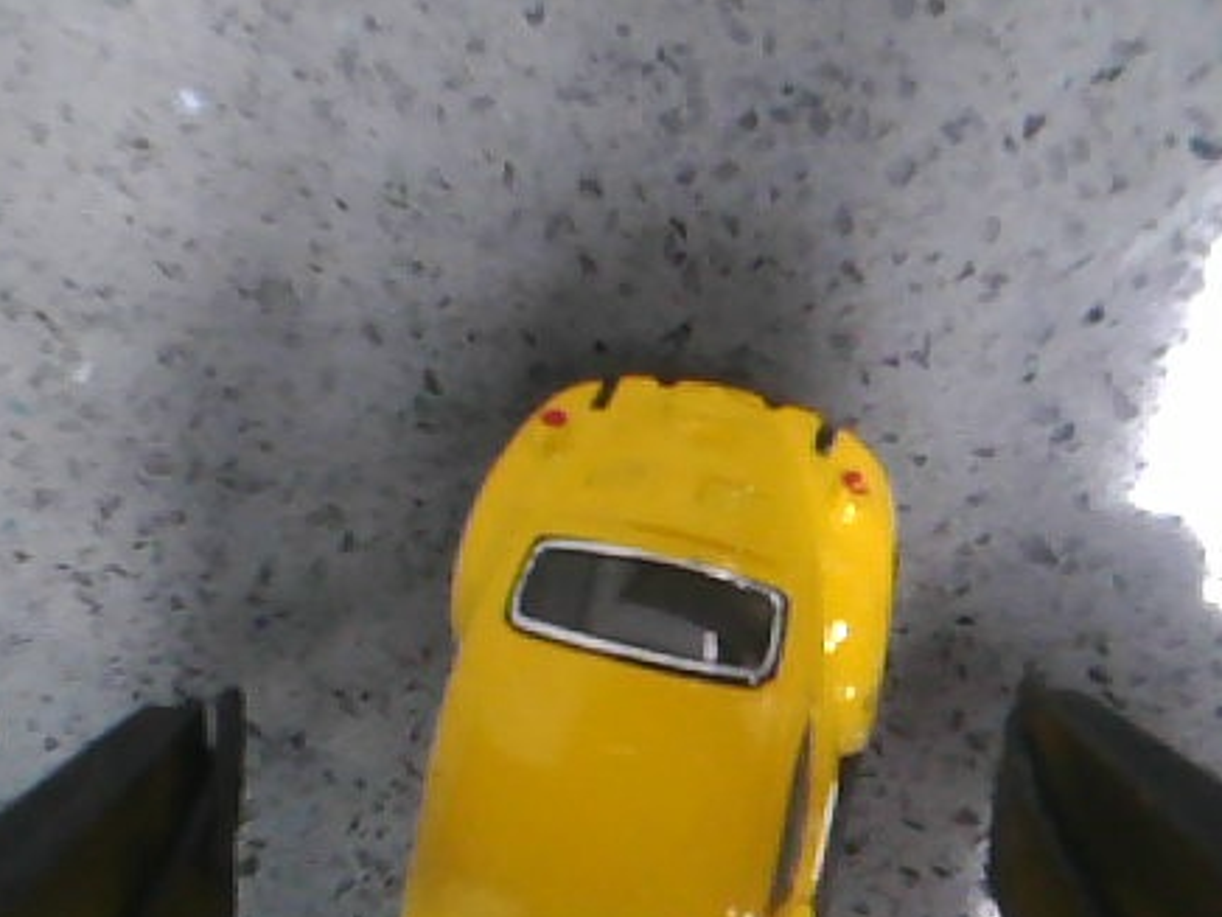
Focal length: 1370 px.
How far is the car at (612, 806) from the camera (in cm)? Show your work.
Physical span ≈ 3.6 cm
Edge pixels: (428, 772), (825, 846)
Span in the image = √((825 - 428)² + (846 - 772)²) = 404 px
Depth = focal length × physical span / span in the image = 1370 × 3.6 / 404 = 12.2 cm
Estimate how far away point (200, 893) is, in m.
0.104
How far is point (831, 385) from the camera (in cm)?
15.3
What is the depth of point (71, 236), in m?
0.174
